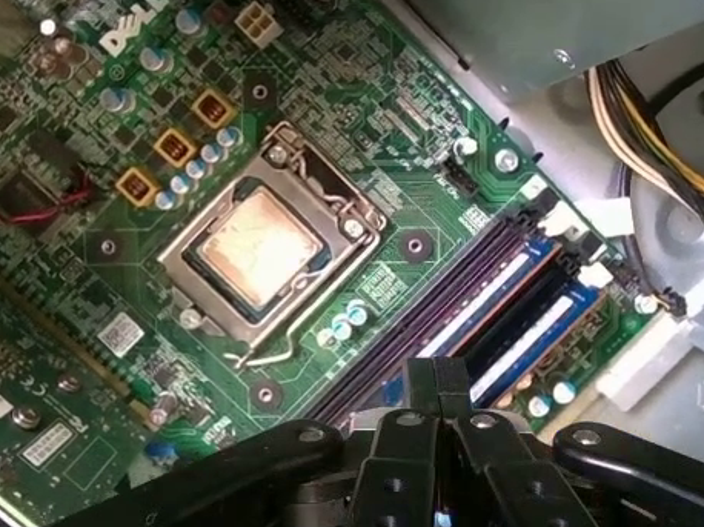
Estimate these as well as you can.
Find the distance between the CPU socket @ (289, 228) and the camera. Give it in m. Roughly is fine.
Seen from the camera, the CPU socket @ (289, 228) lies at a depth of 0.21 meters.
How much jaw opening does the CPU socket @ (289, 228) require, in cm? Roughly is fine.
A grasp on the CPU socket @ (289, 228) requires a jaw opening of about 7 centimeters.
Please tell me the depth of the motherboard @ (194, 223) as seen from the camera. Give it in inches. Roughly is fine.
The estimated depth of the motherboard @ (194, 223) from the camera is 8 inches.
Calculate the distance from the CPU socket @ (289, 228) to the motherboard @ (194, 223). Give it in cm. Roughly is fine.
Taking depth into account, the CPU socket @ (289, 228) and the motherboard @ (194, 223) are 3 centimeters apart.
